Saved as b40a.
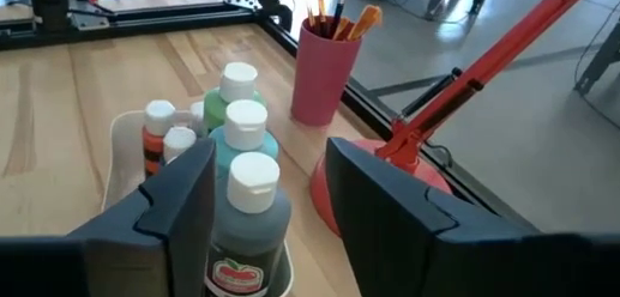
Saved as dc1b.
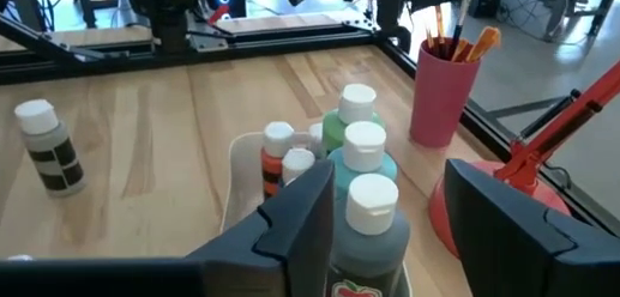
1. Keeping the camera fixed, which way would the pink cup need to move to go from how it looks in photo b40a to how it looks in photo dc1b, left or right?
Right.
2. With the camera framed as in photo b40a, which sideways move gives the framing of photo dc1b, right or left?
Left.
